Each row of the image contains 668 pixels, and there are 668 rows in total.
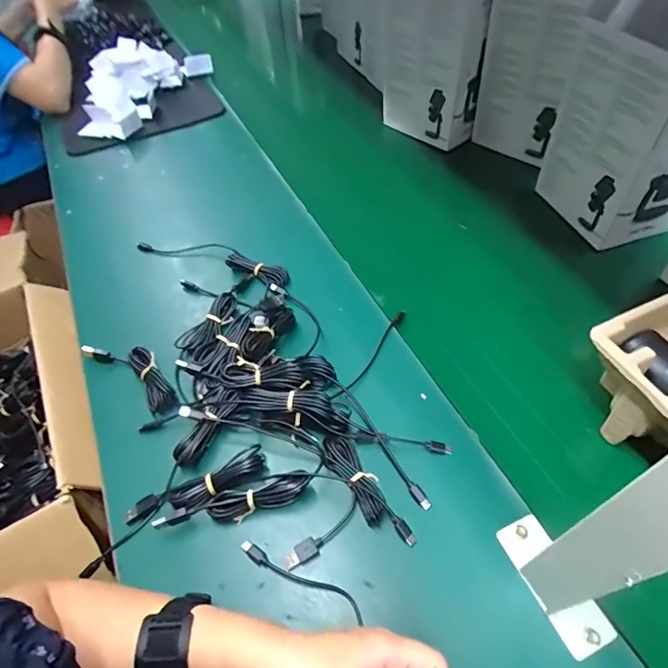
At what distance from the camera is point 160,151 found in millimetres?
827

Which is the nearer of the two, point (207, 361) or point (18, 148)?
point (207, 361)

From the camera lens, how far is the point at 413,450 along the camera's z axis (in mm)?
444

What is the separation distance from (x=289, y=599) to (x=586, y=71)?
64.4 centimetres

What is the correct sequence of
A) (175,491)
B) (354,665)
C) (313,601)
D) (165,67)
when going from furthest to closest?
(165,67) > (175,491) > (313,601) > (354,665)

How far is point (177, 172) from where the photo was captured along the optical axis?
0.86 metres

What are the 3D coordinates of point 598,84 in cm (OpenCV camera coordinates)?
(30.5, -28.8, 52.6)

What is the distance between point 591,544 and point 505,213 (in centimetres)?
54.9

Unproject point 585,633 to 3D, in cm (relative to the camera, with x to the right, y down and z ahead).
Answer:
(19.2, 22.9, 34.9)

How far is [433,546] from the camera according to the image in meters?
0.40

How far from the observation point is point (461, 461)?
1.433 ft

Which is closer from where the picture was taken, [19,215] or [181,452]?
[181,452]

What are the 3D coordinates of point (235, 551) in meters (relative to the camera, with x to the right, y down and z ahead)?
(-0.087, 0.192, 0.403)

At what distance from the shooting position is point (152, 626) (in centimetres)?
32.0

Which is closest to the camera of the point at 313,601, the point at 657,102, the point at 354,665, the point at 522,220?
the point at 354,665

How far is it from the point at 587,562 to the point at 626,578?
0.02 m

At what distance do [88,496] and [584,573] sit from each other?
428mm

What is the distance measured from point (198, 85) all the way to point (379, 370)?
783mm

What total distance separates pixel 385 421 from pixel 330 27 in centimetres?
97.2

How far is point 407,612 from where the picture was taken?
38.5 centimetres

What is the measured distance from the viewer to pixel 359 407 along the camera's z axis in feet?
1.57

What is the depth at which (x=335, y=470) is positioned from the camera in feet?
1.46

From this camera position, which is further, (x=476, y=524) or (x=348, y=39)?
(x=348, y=39)
